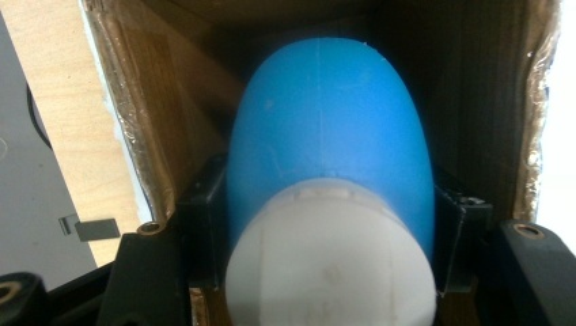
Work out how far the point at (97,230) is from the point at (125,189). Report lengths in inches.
2.3 inches.

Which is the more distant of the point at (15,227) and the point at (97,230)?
The point at (15,227).

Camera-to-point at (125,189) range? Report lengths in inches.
11.2 inches.

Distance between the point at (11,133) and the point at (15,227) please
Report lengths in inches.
14.4 inches.

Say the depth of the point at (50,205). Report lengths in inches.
41.7 inches.

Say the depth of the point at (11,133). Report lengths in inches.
39.1 inches.

